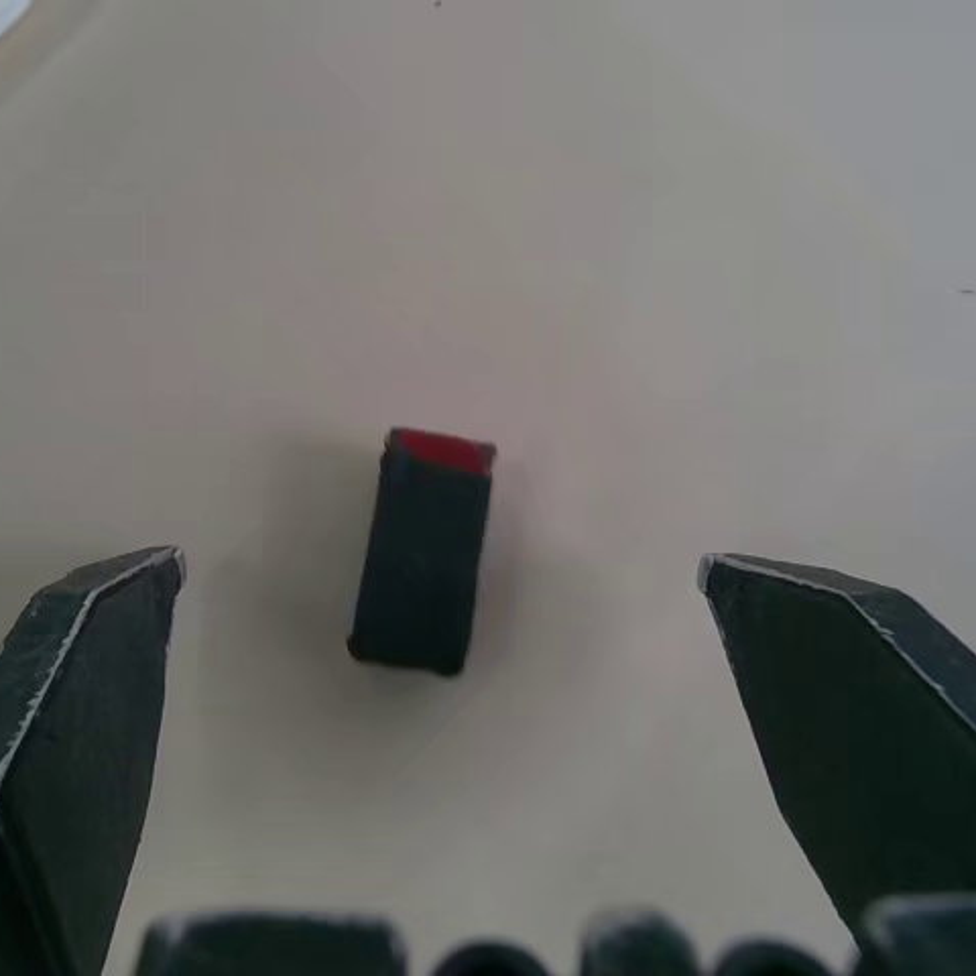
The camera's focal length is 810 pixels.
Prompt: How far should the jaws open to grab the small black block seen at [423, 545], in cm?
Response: The real-world width of the small black block seen at [423, 545] is close to 1.5 cm.

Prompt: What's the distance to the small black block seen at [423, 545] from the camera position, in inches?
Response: The depth of the small black block seen at [423, 545] is 4.2 in.

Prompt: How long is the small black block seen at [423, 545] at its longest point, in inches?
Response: Physically, the small black block seen at [423, 545] is about 1.3 in in length.

